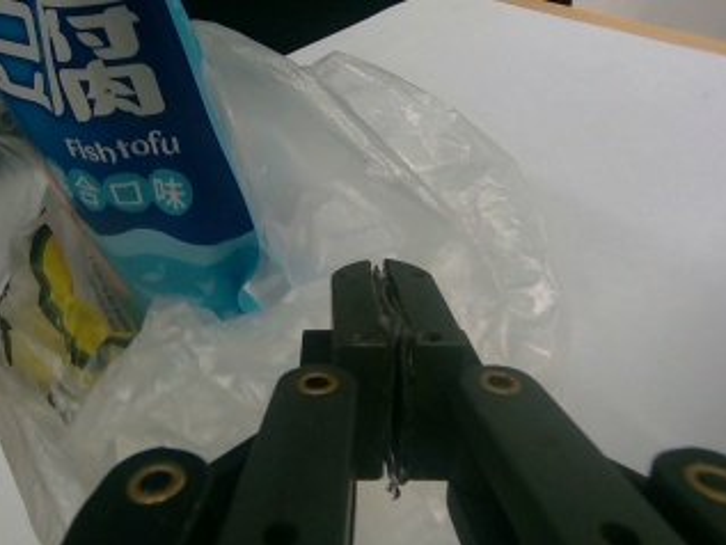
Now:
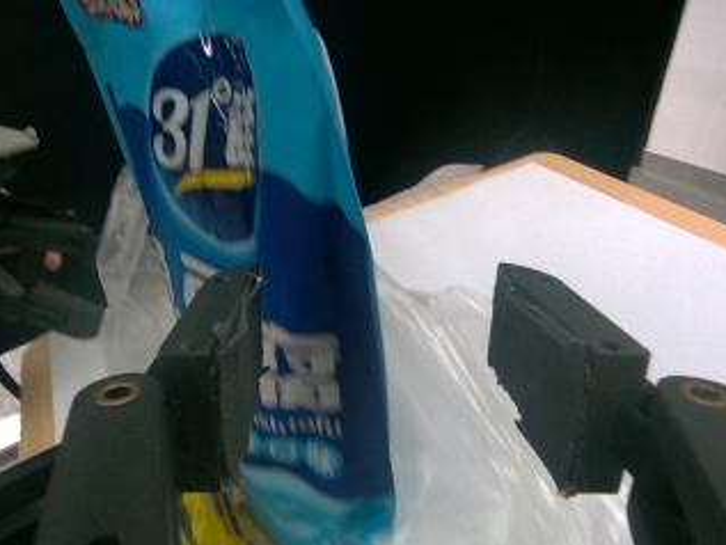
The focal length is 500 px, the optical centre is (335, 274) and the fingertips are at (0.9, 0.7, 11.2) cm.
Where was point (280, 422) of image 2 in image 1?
[109, 149]
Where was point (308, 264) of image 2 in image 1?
out of view
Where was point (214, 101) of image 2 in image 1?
out of view
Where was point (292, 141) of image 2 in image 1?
out of view
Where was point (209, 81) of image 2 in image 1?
out of view
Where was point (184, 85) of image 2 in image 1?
out of view
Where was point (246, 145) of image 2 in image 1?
out of view
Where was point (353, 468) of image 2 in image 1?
[205, 195]
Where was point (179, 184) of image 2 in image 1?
out of view
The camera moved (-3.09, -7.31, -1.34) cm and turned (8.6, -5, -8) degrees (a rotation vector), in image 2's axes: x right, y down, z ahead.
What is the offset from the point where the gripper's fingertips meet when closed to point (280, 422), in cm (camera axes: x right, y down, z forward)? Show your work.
Match in image 1: (109, 149)
Lens distortion: small
Corrected for the turn = (109, 149) rotated by (-8.6, 5, 8) degrees = (178, 204)
Parallax in y = 204 - 422 = -218 px
Pixels from centre = 204 - 274 = -70 px
Depth = (focal length * move down - pixels from centre * move ahead) / parallax = (500 * (-7.31) - (-70) * (-1.34)) / (-218) = (-3655 - 93.8) / (-218) = -3748.8 / (-218) = 17.2 cm
Right of the camera = (x - centre x) * depth / focal length = (280 - 335) * 17.2 / 500 = -1.9 cm
Down from the camera = (y - centre y) * depth / focal length = (422 - 274) * 17.2 / 500 = 5.1 cm
Offset = (right, down, depth) - fingertips = (-1.9, 5.1, 17.2) - (0.9, 0.7, 11.2) = (-2.8, 4.4, 6.0) cm
Between the fingers? no
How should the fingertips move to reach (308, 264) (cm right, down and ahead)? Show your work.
Match in image 1: out of view, so can't triangulate
Estimated depth ≈ 14.1 cm
Right of the camera = (x - centre x) * depth / focal length = (308 - 335) * 14.1 / 500 = -0.8 cm
Down from the camera = (y - centre y) * depth / focal length = (264 - 274) * 14.1 / 500 = -0.3 cm
Offset = (right, down, depth) - fingertips = (-0.8, -0.3, 14.1) - (0.9, 0.7, 11.2) = (-1.7, -1.0, 2.9) cm
Between the fingers? no
